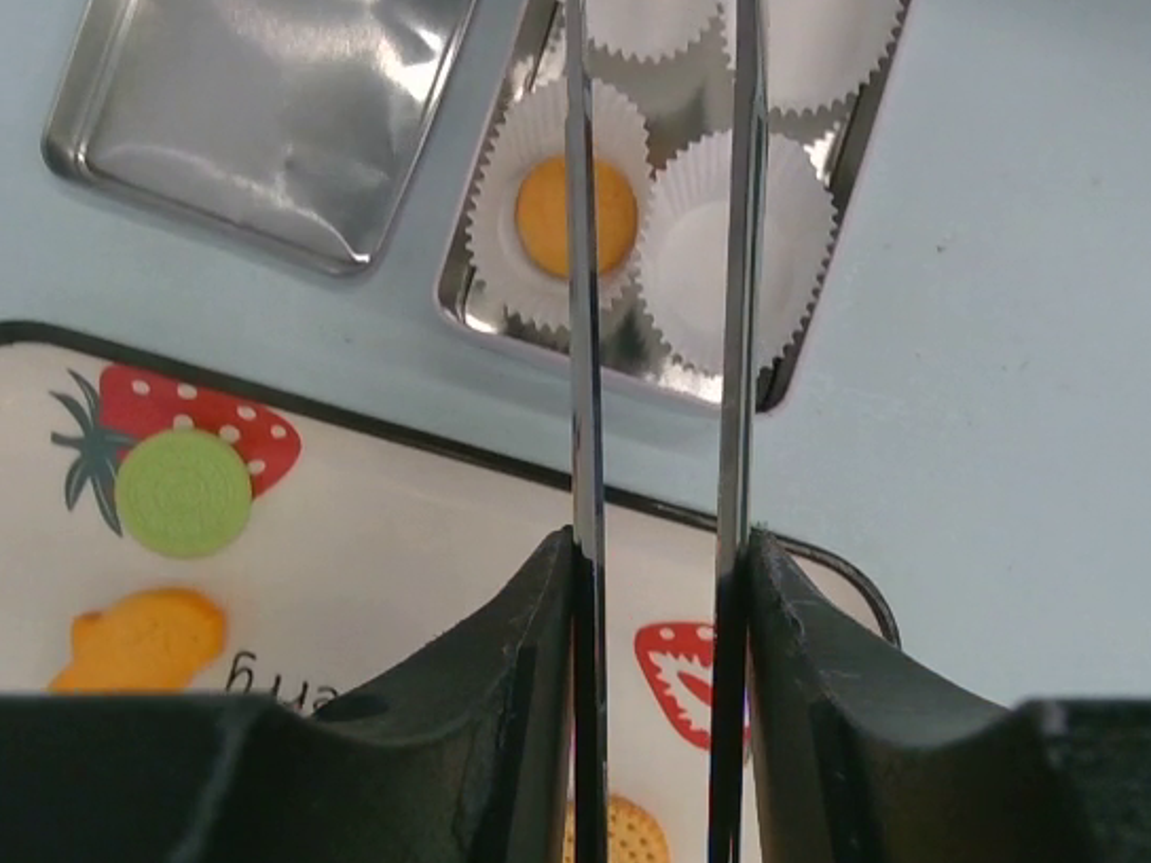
From the round orange cookie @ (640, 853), which vertical direction in the image leads to the green disc? Select up or down.
a) up b) down
a)
Is the green disc too wide for the robot's fingers, which open to 3 cm?
a) No b) Yes
b)
To reach the green disc, does the round orange cookie need to go left or right, judging by the image?
a) left b) right
a)
